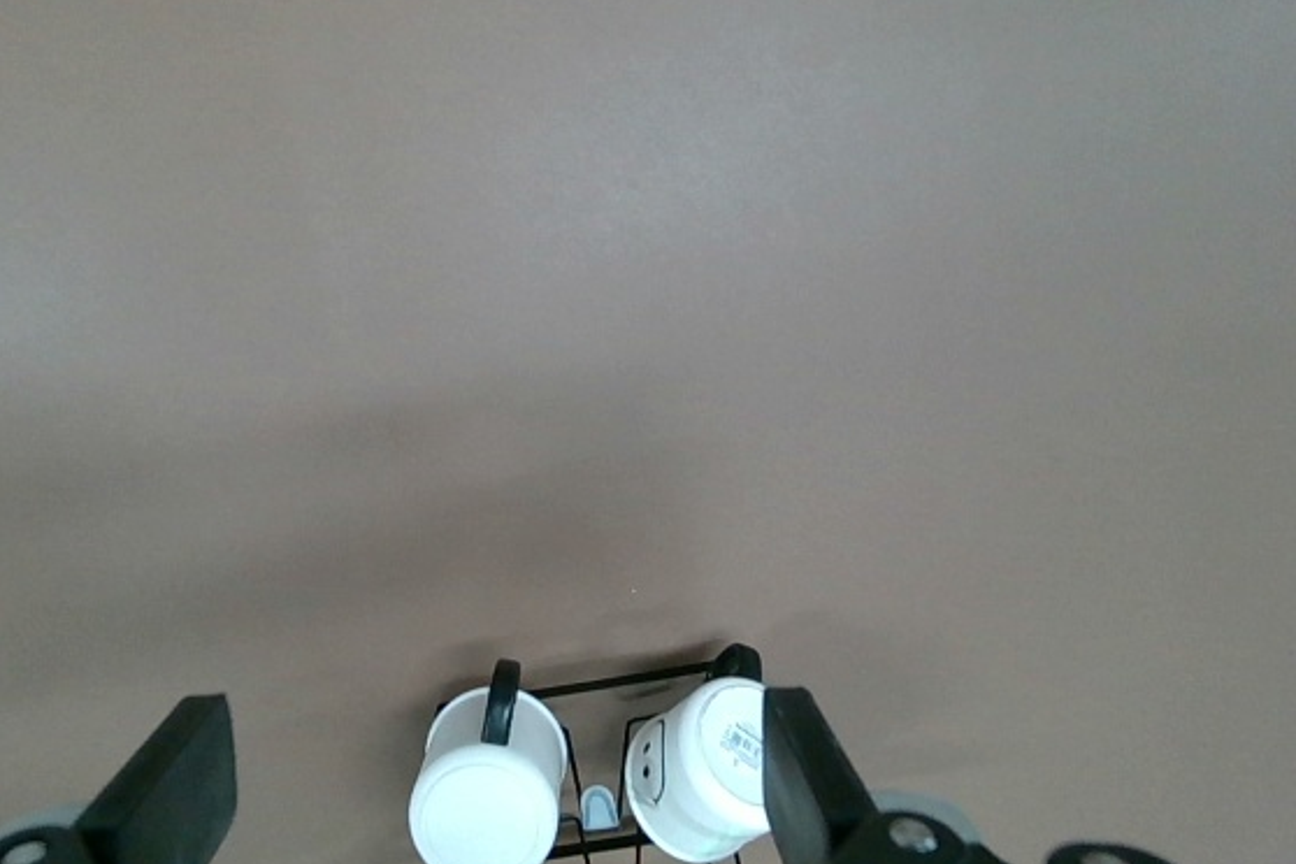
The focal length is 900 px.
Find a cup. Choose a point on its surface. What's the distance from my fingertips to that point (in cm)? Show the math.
Where the fingertips would meet: at (499, 707), depth ≈ 16.4 cm
Cup: at (484, 807), depth ≈ 52.0 cm
Ahead = object depth - fingertip depth = 52.0 - 16.4 = 35.6 cm
Right of the fingertips ≈ -3.2 cm
Down from the fingertips ≈ 18.9 cm
Total distance = √(ahead² + right² + down²) = √(35.6² + (-3.2)² + 18.9²) = 40.4 cm
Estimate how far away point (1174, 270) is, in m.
0.615
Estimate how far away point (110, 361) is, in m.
0.631
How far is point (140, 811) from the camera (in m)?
0.117
